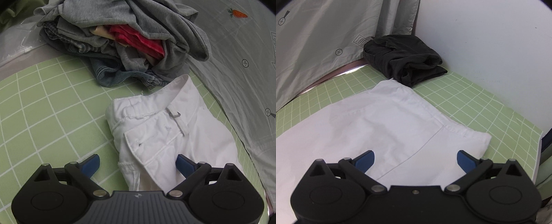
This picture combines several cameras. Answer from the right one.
(1) The spot at pixel (x=335, y=81) and the folded black garment @ (x=404, y=58): which is further from the camera?
Options: the folded black garment @ (x=404, y=58) | the spot at pixel (x=335, y=81)
Solution: the spot at pixel (x=335, y=81)
(2) From where this photo was taken, how far away is the spot at pixel (x=436, y=70)?
Options: 21 cm | 42 cm
Solution: 42 cm
(3) The spot at pixel (x=435, y=140): more than 40 cm from the lens or not?
Options: Yes | No
Solution: No
(4) Need to know the nearer one: the spot at pixel (x=358, y=116) or the spot at pixel (x=472, y=78).
Options: the spot at pixel (x=472, y=78) | the spot at pixel (x=358, y=116)
Solution: the spot at pixel (x=358, y=116)
(5) When you look at this photo, can you tell me which of the two, the spot at pixel (x=423, y=124) or the spot at pixel (x=386, y=208), is positioned farther away from the camera that took it?
Options: the spot at pixel (x=386, y=208) | the spot at pixel (x=423, y=124)
Solution: the spot at pixel (x=423, y=124)
(6) what is distance between the folded black garment @ (x=404, y=58) and the spot at pixel (x=472, y=78)
Options: 8 cm | 5 cm | 15 cm | 26 cm
Solution: 26 cm
